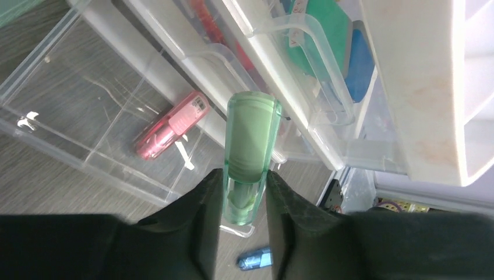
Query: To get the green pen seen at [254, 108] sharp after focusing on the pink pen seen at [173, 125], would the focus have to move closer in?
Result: Yes
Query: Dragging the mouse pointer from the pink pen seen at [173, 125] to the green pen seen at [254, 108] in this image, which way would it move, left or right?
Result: Right
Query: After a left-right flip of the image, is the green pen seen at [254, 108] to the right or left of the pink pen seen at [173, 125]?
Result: Left
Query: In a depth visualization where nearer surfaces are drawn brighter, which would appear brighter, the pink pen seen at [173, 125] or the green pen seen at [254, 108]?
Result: The green pen
